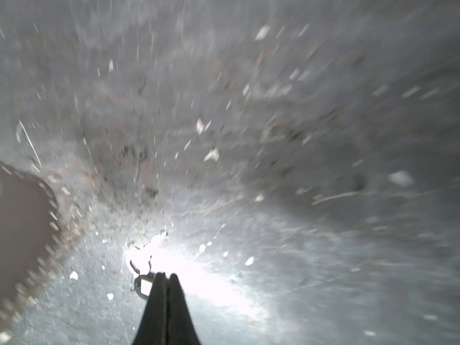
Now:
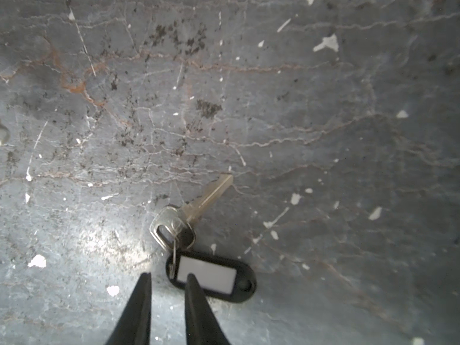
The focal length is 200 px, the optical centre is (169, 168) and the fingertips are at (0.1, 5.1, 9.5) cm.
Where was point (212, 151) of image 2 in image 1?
[155, 217]
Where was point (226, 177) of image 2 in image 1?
[163, 233]
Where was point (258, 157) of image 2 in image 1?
[179, 222]
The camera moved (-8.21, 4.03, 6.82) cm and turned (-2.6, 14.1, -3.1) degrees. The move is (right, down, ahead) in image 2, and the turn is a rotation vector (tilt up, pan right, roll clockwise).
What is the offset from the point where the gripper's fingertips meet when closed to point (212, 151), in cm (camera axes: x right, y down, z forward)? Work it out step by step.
In image 1: (155, 217)
Lens distortion: small
Without the rotation = (155, 217) rotated by (2.6, -14.1, 3.1) degrees = (101, 207)
Disparity in x = 101 - 212 = -111 px
Pixels from centre = 101 - 169 = -68 px
Depth = (focal length · move right - pixels from centre · move ahead) / disparity = (200 · (-8.21) - (-68) · 6.82) / (-111) = (-1642 - (-463.76)) / (-111) = -1178.24 / (-111) = 10.6 cm
Right of the camera = (x - centre x) · depth / focal length = (212 - 169) · 10.6 / 200 = 2.3 cm
Down from the camera = (y - centre y) · depth / focal length = (151 - 168) · 10.6 / 200 = -0.9 cm
From the fingertips = (right, down, depth) - fingertips = (2.3, -0.9, 10.6) - (0.1, 5.1, 9.5) = (2.2, -6.0, 1.1) cm
Between the fingers? no
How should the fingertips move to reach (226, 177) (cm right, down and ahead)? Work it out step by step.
In image 1: (163, 233)
Lens distortion: small
Without the rotation = (163, 233) rotated by (2.6, -14.1, 3.1) degrees = (109, 224)
Disparity in x = 109 - 226 = -117 px
Pixels from centre = 109 - 169 = -60 px
Depth = (focal length · move right - pixels from centre · move ahead) / disparity = (200 · (-8.21) - (-60) · 6.82) / (-117) = (-1642 - (-409.2)) / (-117) = -1232.8 / (-117) = 10.5 cm
Right of the camera = (x - centre x) · depth / focal length = (226 - 169) · 10.5 / 200 = 3.0 cm
Down from the camera = (y - centre y) · depth / focal length = (177 - 168) · 10.5 / 200 = 0.5 cm
From the fingertips = (right, down, depth) - fingertips = (3.0, 0.5, 10.5) - (0.1, 5.1, 9.5) = (2.9, -4.6, 1.0) cm
Between the fingers? no
